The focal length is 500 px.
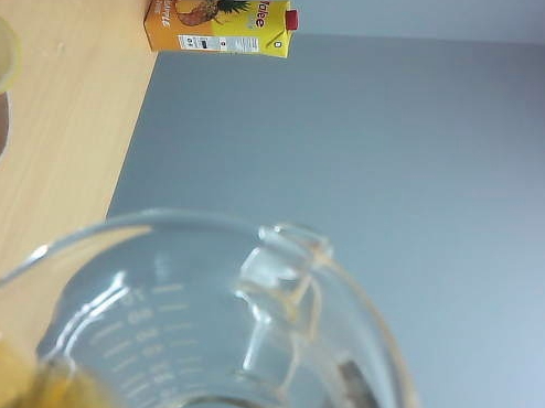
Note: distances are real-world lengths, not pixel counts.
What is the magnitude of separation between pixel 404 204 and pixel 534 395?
0.608 meters

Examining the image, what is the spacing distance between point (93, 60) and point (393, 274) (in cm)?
104.4

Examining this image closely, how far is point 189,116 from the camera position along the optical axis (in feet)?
6.542

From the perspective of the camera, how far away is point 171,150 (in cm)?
188.7

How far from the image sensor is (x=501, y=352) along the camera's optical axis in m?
1.262

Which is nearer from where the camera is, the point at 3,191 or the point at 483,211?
the point at 3,191

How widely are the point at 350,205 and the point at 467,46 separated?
92.0 cm

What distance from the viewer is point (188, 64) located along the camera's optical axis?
2.203 m

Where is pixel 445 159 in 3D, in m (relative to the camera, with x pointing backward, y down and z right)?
(-1.670, -0.147, 0.564)

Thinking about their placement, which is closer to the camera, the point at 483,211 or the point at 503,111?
the point at 483,211

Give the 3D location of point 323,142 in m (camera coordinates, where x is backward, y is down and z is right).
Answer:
(-1.800, -0.220, 0.184)

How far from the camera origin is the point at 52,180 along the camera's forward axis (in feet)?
1.844

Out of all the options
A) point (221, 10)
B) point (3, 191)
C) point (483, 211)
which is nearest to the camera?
point (3, 191)

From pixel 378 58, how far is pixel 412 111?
343 mm

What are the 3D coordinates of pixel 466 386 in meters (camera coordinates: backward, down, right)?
(-1.220, 0.427, 0.452)

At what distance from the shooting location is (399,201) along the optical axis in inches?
62.35

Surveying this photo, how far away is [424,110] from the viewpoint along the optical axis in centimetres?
182.7

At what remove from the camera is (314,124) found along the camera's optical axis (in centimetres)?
186.9

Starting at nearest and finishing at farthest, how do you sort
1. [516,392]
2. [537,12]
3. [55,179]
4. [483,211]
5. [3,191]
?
[3,191]
[55,179]
[516,392]
[483,211]
[537,12]

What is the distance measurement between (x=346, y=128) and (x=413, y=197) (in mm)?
388

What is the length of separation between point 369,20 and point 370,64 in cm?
18.8

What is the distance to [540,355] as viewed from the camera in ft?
4.099

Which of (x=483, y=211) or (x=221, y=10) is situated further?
(x=483, y=211)
